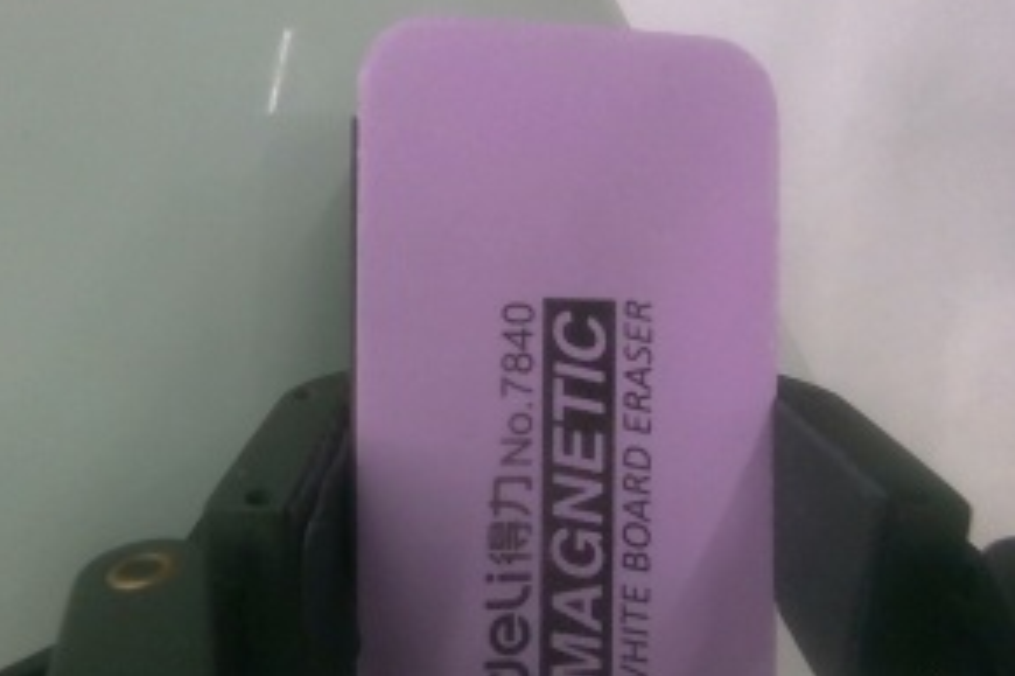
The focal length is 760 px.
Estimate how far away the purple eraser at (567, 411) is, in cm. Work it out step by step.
Real size: about 4.8 cm
Edge pixels: (355, 411), (768, 411)
Size in the image = 768 - 355 = 413 px
Distance = focal length * real size / size in the image = 760 * 4.8 / 413 = 8.8 cm
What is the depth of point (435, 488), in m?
0.085
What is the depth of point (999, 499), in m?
0.204
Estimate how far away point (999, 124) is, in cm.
27.3
